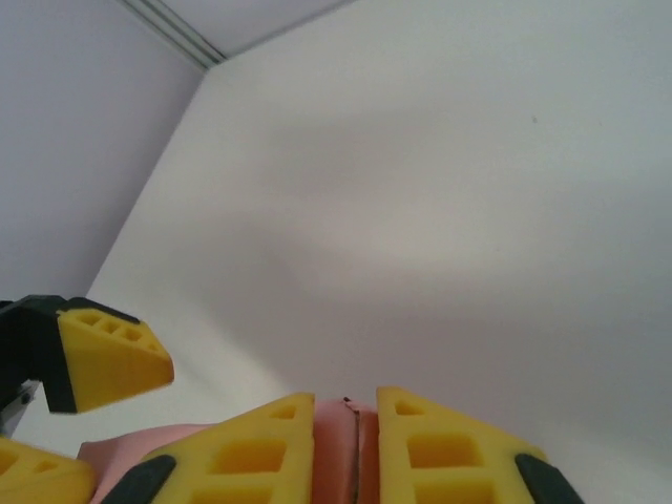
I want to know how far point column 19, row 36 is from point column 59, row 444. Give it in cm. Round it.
53

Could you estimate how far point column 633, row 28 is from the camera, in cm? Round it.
20

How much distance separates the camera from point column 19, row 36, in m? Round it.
0.56

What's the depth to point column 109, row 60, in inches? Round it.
25

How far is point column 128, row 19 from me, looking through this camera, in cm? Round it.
63

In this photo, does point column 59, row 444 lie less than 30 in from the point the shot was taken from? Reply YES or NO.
YES

